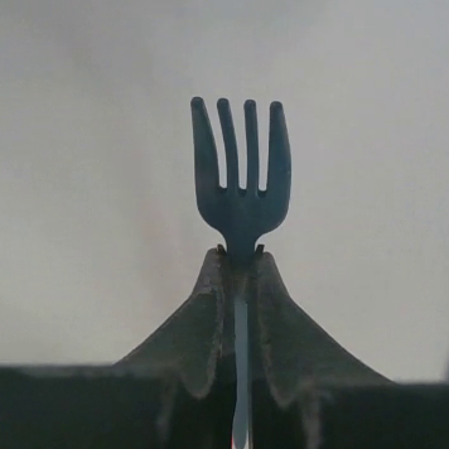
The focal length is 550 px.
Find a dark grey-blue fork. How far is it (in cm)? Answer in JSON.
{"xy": [245, 211], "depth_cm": 13.5}
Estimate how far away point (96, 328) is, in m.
0.236
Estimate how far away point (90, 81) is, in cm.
18.1
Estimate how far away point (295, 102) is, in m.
0.183
